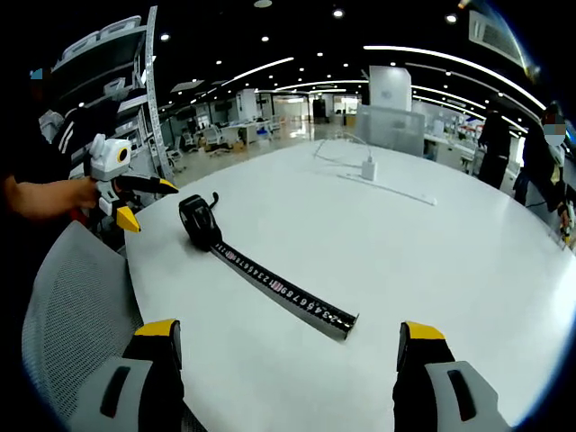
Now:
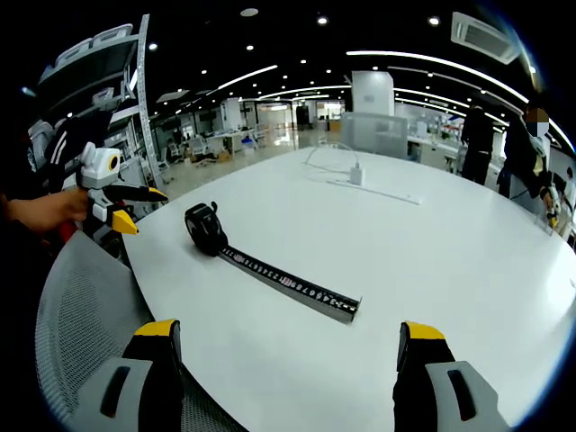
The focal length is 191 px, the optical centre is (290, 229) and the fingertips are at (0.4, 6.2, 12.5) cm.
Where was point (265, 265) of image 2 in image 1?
[255, 266]
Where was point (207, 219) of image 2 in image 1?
[199, 212]
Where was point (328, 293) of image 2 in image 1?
[322, 305]
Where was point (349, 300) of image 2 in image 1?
[344, 315]
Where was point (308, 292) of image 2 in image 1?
[299, 300]
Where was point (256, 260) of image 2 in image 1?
[248, 259]
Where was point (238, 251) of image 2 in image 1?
[231, 248]
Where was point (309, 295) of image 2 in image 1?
[299, 304]
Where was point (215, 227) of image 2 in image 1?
[207, 220]
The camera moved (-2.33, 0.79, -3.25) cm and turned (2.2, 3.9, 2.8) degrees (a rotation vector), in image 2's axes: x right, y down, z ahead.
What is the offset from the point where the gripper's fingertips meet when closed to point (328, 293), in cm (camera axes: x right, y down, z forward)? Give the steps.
Match in image 1: (322, 305)
Lens distortion: small
Without the rotation = (322, 305) rotated by (-2.2, -3.9, -2.8) degrees = (313, 311)
Shift in y = 311 - 293 = 18 px
Pixels from centre = 311 - 229 = 82 px
Depth = (focal length × move down - pixels from centre × move ahead) / shift = (191 × 0.79 - 82 × (-3.25)) / 18 = (150.89 - (-266.5)) / 18 = 417.39 / 18 = 23.2 cm
Right of the camera ≈ 5.0 cm
Down from the camera ≈ 8.2 cm
From the fingertips = (right, down, depth) - fingertips = (5.0, 8.2, 23.2) - (0.4, 6.2, 12.5) = (4.6, 2.0, 10.7) cm
Between the fingers? no
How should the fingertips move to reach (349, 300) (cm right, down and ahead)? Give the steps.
Match in image 1: (344, 315)
Lens distortion: small
Without the rotation = (344, 315) rotated by (-2.2, -3.9, -2.8) degrees = (335, 320)
Shift in y = 320 - 300 = 20 px
Pixels from centre = 320 - 229 = 91 px
Depth = (focal length × move down - pixels from centre × move ahead) / shift = (191 × 0.79 - 91 × (-3.25)) / 20 = (150.89 - (-295.75)) / 20 = 446.64 / 20 = 22.3 cm
Right of the camera ≈ 7.6 cm
Down from the camera ≈ 9.1 cm
From the fingertips = (right, down, depth) - fingertips = (7.6, 9.1, 22.3) - (0.4, 6.2, 12.5) = (7.2, 2.9, 9.8) cm
Between the fingers? no
